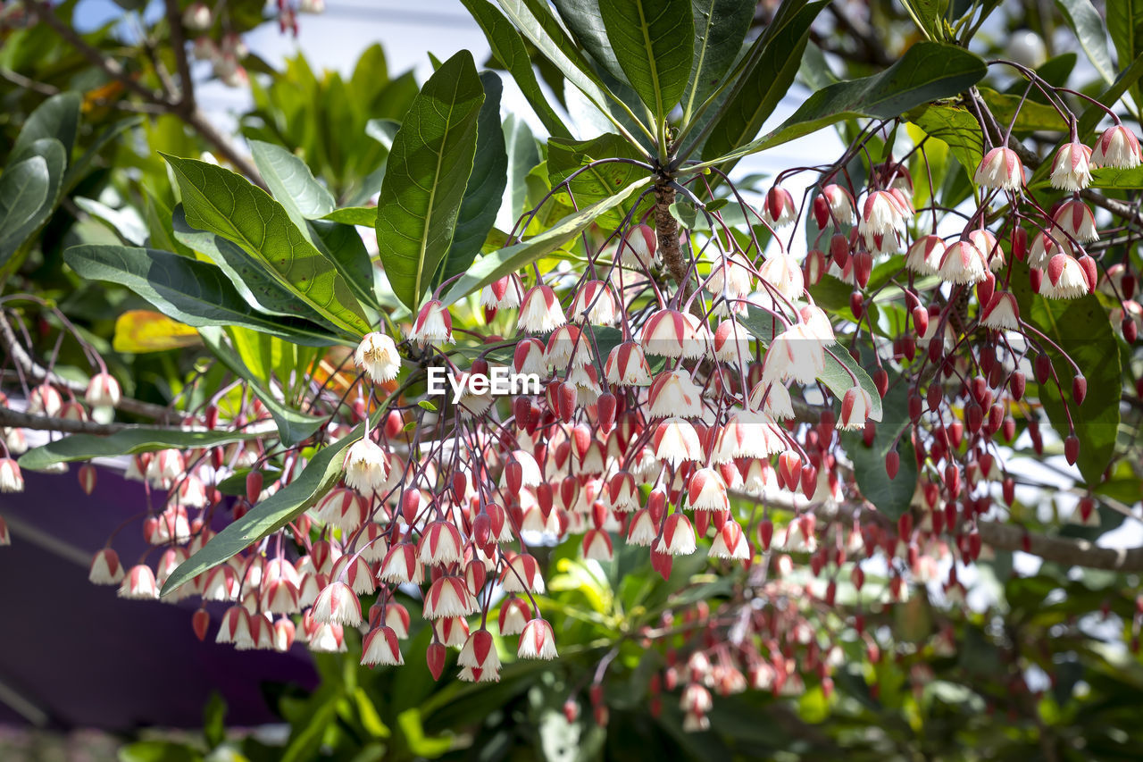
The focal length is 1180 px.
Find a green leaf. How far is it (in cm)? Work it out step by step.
Position in the image: (183, 288)
Endpoints: (69, 249), (331, 341)
Span in pixels = sqrt((331 - 69)^2 + (341 - 249)^2) = 278 px
Real span: about 14.0 cm
Depth = focal length * real span / span in pixels = 1180 * 14.0 / 278 = 59.4 cm
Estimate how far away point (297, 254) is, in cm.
55.4
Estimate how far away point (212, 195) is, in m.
0.534
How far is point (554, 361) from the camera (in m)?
0.498
